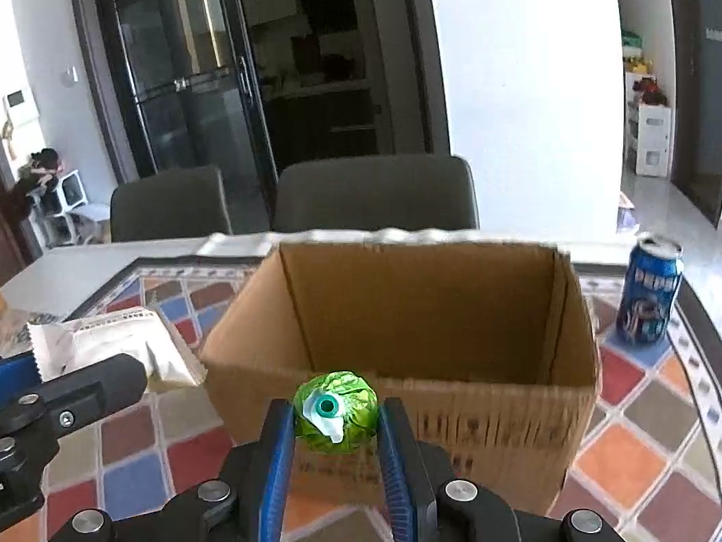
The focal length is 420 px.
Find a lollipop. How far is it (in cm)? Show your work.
Location: (338, 404)
Edge pixels: (331, 372), (341, 452)
Size in pixels = √((341 − 331)² + (452 − 372)²) = 81 px
Actual size ≈ 2.4 cm
Depth = focal length × actual size ÷ size in pixels = 420 × 2.4 ÷ 81 = 12.4 cm
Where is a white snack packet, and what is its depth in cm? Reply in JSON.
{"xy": [90, 342], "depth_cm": 13.3}
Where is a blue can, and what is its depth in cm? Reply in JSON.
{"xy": [655, 271], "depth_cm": 32.2}
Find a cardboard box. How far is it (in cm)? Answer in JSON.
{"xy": [479, 333], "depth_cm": 33.9}
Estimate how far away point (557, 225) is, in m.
1.312
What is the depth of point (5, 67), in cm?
151.1
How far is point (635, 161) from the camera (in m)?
2.664
